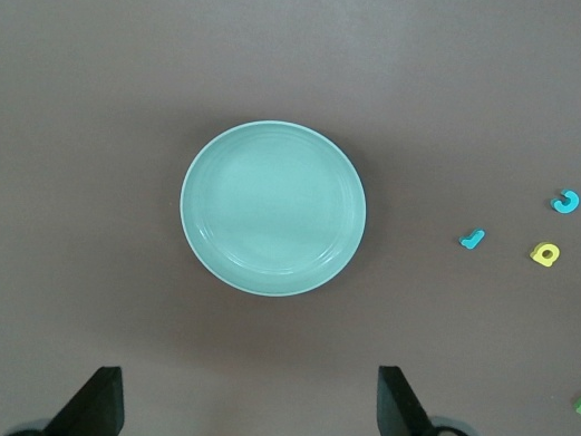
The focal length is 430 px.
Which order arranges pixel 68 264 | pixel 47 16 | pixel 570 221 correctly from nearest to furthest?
1. pixel 47 16
2. pixel 570 221
3. pixel 68 264

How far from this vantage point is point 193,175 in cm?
45.0

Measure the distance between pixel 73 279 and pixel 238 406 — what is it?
0.269 m

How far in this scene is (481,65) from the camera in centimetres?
42.3

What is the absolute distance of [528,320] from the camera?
516mm

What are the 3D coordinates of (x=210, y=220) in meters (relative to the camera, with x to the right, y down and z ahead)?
(-0.090, 0.002, 0.479)

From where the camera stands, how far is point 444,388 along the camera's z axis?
55.2cm

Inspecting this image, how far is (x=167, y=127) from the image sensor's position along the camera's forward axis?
455mm

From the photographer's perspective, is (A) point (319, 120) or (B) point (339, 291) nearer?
(A) point (319, 120)

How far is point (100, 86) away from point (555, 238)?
51.7 centimetres

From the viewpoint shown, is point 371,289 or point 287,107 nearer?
point 287,107

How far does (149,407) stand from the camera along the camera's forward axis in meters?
0.582

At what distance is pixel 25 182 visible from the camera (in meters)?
0.481

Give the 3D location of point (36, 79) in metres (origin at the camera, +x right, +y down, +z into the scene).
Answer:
(-0.268, -0.146, 0.442)

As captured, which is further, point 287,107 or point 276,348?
point 276,348

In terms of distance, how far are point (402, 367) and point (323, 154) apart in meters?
0.290

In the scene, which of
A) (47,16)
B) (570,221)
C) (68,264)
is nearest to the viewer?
(47,16)

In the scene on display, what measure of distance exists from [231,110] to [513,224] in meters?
0.329

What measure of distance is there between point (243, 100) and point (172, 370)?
0.357 m

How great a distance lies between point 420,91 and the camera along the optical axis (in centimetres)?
43.3

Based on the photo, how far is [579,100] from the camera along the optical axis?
16.96 inches

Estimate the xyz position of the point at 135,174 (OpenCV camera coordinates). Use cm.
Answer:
(-17.2, -4.8, 47.3)

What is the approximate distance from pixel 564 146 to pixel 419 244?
176 mm
